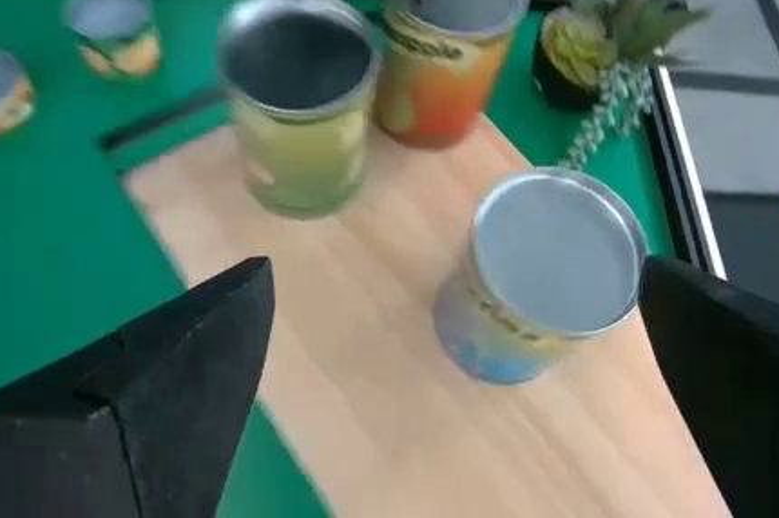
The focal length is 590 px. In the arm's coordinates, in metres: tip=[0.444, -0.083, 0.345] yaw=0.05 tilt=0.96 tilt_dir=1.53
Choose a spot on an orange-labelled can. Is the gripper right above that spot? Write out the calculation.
Orange-labelled can: pixel (448, 38)
Going straight down, the gripper lands at: (391, 471)
Offset right in the image ≈ 0.011 m
Offset up in the image ≈ 0.164 m
Image right, in the arm's axes = (cos(yaw), sin(yaw)) = (cos(0.05), sin(0.05)) = (0.999, 0.050)
Image up, in the arm's axes = (-sin(yaw), cos(yaw)) = (-0.050, 0.999)
Move = offset right × image right + offset up × image up = 0.011 × (0.999, 0.050) + 0.164 × (-0.050, 0.999) = (0.003, 0.164) m
New position = tip + move = (0.444, -0.083) + (0.003, 0.164) = (0.447, 0.081) m
Distance to move = √(0.003² + 0.164²) = 0.164 m
Lined up (within 0.02 m)? 0.164 ≥ 0.02, so no
